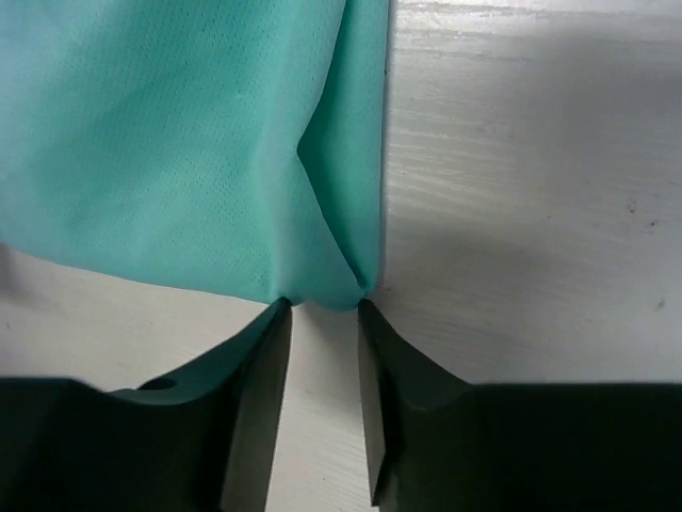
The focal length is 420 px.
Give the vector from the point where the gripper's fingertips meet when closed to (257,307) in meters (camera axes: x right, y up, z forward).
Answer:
(-0.027, -0.002, 0.018)

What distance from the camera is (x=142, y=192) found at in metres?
0.15

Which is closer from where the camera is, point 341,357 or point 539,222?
point 539,222

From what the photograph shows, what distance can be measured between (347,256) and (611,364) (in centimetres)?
8.5

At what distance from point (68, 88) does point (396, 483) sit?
149 millimetres

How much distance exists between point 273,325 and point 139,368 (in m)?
0.15

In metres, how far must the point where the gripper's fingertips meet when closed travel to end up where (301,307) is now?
0.01

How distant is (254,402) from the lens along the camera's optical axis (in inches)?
3.51

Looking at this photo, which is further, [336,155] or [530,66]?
[336,155]

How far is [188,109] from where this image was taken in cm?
13.1

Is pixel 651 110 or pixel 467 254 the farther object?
pixel 467 254

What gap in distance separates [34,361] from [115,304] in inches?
4.57

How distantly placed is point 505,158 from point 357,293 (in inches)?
2.44

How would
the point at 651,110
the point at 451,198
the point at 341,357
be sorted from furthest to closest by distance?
the point at 341,357
the point at 451,198
the point at 651,110

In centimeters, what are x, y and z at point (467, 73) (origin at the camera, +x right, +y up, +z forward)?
(3.2, 4.8, 10.4)

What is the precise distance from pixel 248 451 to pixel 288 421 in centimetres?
11.3

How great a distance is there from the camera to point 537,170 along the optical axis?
107 mm

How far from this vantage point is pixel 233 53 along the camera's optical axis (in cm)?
11.9

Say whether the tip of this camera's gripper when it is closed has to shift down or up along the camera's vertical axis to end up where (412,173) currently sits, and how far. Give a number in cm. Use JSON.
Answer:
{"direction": "up", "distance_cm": 4.2}

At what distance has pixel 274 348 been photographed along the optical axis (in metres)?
0.11

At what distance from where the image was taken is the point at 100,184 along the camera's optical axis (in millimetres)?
153

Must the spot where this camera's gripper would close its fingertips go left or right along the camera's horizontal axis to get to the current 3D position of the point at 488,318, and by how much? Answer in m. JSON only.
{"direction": "right", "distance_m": 0.053}

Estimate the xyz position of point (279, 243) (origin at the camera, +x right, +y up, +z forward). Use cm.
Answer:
(-2.0, 0.6, 13.8)

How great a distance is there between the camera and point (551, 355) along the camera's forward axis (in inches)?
5.03

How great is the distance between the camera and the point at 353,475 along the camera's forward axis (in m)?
0.19

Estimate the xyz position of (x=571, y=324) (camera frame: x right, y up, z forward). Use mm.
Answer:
(67, -18, 121)

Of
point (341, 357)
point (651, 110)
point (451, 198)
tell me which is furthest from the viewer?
point (341, 357)
